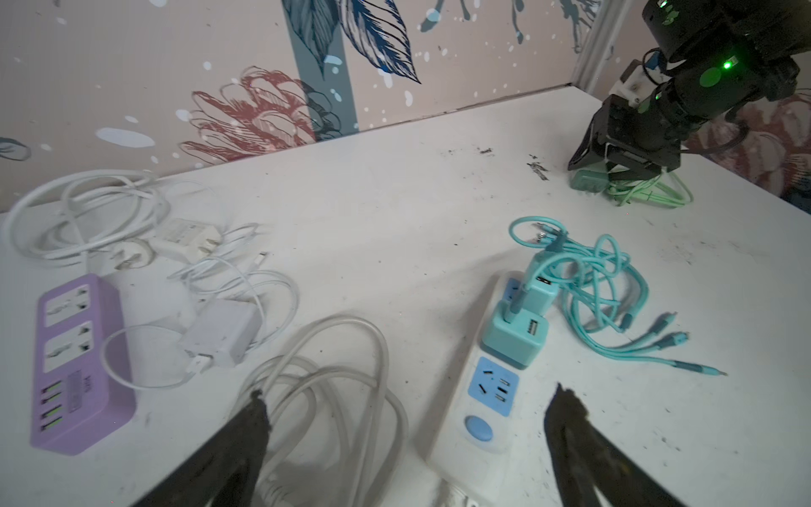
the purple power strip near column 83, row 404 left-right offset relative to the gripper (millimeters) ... 249 to the left
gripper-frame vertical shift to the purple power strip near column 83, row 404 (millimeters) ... 115 down
